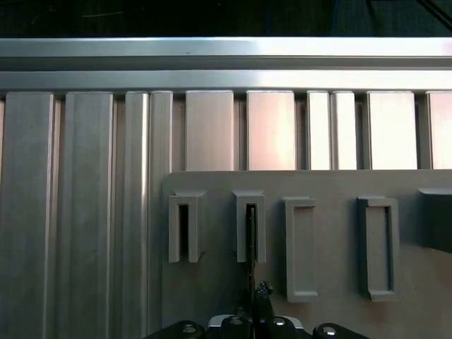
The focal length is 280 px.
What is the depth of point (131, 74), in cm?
18.0
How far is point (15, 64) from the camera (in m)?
0.180
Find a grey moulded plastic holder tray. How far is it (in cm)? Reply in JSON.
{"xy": [336, 229], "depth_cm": 17.1}
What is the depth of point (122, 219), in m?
0.176
